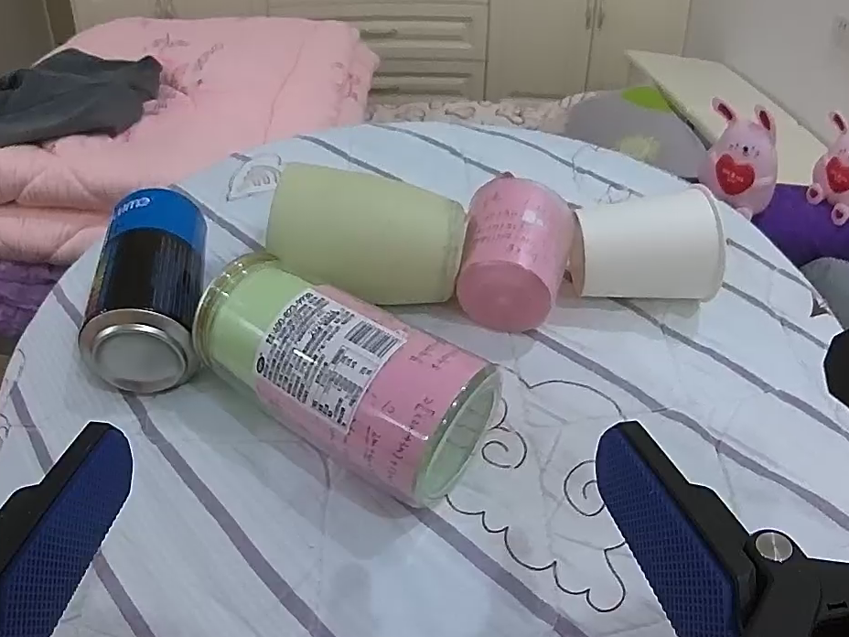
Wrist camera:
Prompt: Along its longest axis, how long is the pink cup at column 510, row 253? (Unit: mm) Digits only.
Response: 89

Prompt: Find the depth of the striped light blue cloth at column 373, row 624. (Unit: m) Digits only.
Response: 0.186

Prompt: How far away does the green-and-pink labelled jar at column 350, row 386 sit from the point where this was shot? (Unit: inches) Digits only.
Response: 8.4

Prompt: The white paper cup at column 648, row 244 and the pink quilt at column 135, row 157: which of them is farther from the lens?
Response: pink quilt

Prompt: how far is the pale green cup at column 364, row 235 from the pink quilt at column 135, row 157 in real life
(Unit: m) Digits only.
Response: 0.686

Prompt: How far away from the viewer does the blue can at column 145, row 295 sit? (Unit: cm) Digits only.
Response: 26.4

